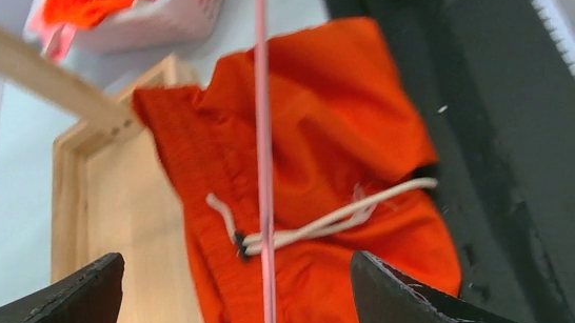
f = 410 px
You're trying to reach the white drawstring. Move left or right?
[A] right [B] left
A
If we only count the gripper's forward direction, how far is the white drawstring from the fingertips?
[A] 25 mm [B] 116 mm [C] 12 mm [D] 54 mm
B
